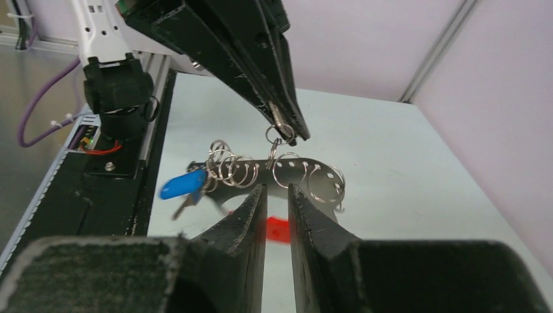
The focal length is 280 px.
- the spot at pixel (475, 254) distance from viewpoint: 3.3 centimetres
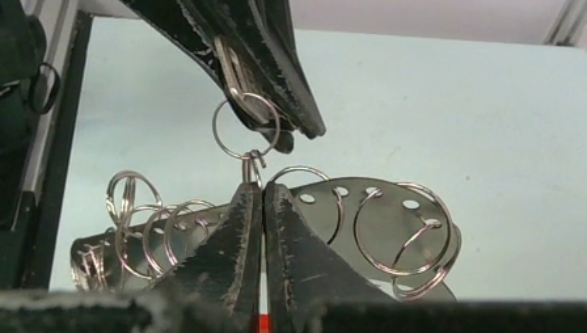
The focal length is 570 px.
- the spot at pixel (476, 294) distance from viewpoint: 47.1 centimetres
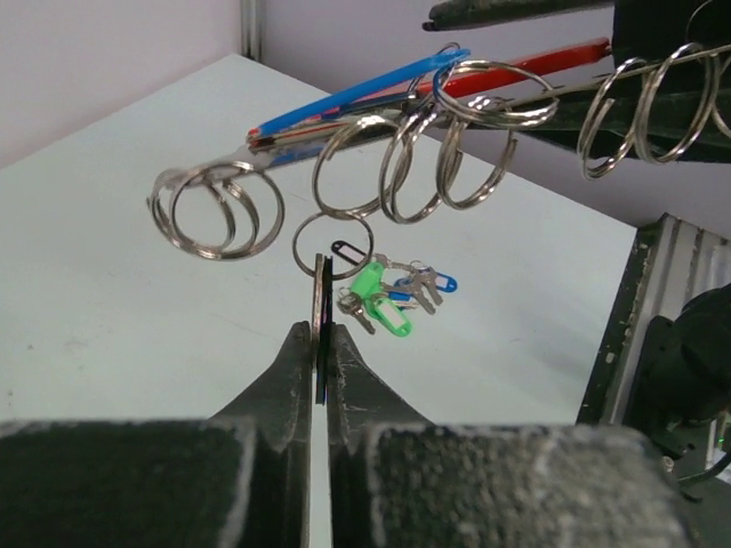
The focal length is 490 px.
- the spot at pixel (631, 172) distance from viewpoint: 70.1 centimetres
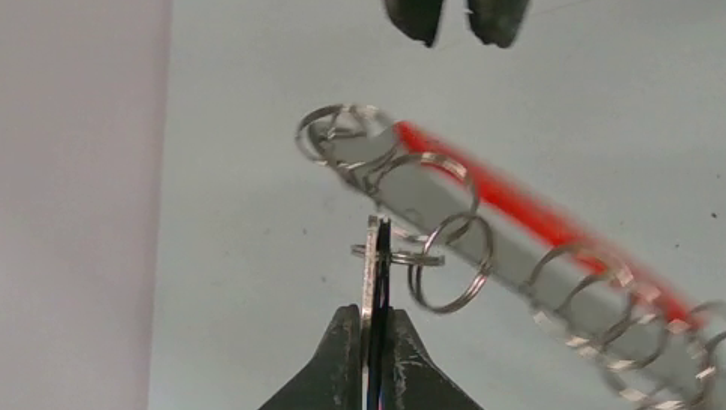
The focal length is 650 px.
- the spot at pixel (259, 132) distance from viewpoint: 60.5 centimetres
